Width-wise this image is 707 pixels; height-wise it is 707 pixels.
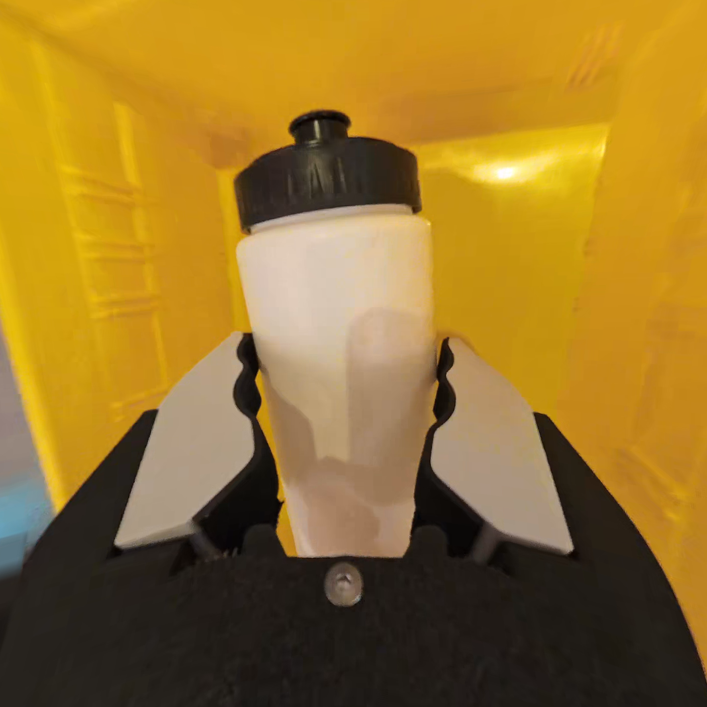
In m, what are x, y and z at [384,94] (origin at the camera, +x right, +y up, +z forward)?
(0.012, 0.102, 0.131)

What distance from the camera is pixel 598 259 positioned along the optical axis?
0.13 meters

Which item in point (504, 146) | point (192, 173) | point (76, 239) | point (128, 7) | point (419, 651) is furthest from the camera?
point (192, 173)

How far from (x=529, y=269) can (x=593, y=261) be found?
0.02 metres

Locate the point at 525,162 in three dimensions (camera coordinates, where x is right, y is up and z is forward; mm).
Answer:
(72, 81, 139)

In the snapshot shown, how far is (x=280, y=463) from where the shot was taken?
12.6 cm

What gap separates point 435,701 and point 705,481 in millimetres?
86

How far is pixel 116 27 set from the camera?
10.3 cm

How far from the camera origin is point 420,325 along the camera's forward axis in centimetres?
10.0

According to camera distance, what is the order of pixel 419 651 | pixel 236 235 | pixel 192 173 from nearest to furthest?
pixel 419 651, pixel 192 173, pixel 236 235

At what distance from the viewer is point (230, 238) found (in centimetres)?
18.9

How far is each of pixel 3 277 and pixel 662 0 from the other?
0.21 metres

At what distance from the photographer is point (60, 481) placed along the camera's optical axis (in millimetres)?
122

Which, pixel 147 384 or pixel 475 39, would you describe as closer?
pixel 475 39

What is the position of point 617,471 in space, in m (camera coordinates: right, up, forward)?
(0.091, -0.041, 0.111)

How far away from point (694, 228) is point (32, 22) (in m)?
0.20

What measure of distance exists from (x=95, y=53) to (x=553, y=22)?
150 millimetres

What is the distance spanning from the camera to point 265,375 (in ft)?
0.37

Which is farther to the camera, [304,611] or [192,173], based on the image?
[192,173]

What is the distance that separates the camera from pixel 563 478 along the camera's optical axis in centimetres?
7.0

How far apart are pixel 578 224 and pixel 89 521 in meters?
0.19

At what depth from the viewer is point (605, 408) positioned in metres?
0.12

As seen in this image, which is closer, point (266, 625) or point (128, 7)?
point (266, 625)
